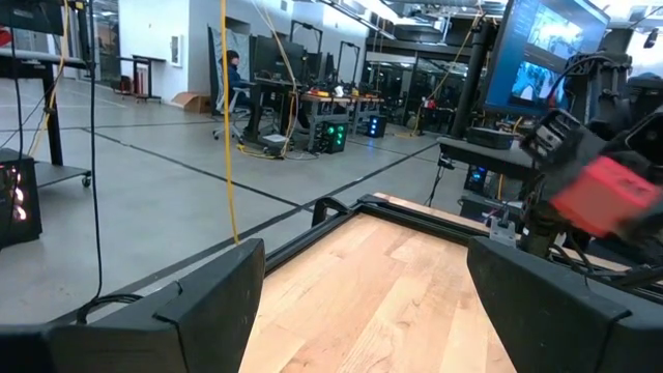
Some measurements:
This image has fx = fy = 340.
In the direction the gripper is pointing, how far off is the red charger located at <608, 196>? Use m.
Roughly 0.179 m.

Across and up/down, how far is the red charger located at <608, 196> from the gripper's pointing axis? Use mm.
Right: 233 mm, then down: 51 mm.

